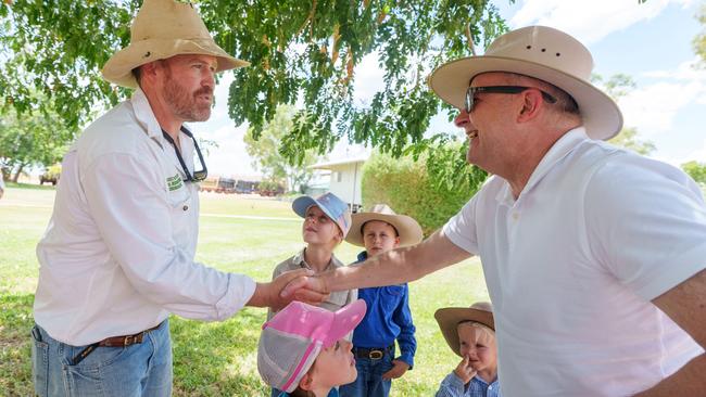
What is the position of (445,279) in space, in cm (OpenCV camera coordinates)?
(237, 206, 1184)

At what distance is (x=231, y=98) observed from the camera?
13.7 ft

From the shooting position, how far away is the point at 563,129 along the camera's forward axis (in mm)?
1935

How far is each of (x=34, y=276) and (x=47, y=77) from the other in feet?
15.7

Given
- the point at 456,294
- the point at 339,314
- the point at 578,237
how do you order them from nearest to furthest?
the point at 578,237
the point at 339,314
the point at 456,294

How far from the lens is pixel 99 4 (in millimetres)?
5418

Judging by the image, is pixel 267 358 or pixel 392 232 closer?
pixel 267 358

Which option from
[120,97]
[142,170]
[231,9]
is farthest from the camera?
[120,97]

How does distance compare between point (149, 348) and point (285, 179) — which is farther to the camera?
point (285, 179)

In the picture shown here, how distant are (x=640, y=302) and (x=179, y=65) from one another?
2323 mm

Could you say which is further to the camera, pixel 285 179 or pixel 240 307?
pixel 285 179

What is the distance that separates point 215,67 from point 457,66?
1.41 m

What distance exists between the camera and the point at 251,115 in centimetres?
427

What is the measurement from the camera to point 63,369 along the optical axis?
2064 millimetres

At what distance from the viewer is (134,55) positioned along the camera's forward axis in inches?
94.3

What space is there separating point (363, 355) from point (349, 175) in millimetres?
36123

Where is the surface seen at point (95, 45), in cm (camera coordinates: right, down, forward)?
(-292, -174, 525)

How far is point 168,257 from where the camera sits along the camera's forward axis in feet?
6.70

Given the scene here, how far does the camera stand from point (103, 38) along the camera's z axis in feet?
18.0

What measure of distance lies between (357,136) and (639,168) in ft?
10.0

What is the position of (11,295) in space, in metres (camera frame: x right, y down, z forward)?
(-5.73, 1.63, 7.79)

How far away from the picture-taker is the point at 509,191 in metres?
2.08

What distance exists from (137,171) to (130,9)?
453cm
